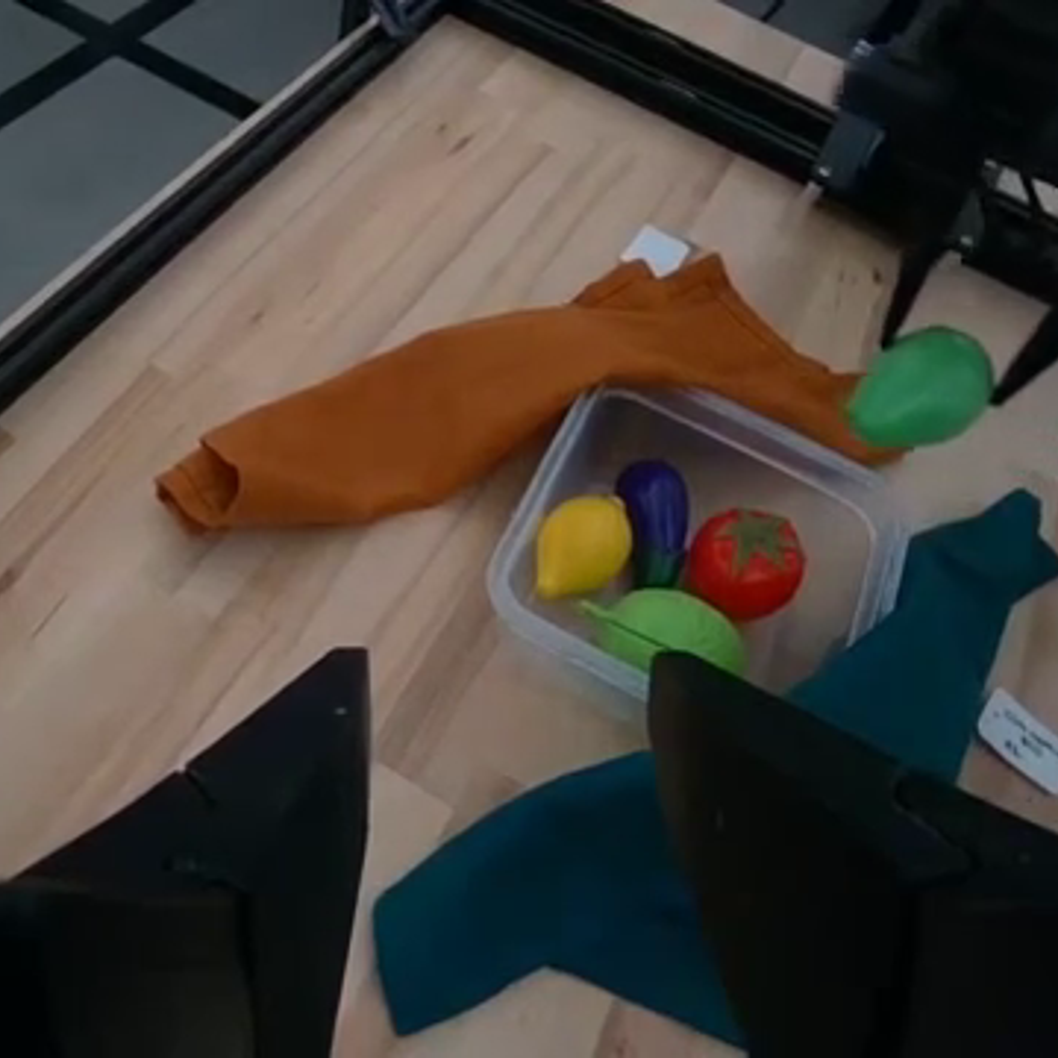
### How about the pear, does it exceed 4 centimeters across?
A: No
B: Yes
B

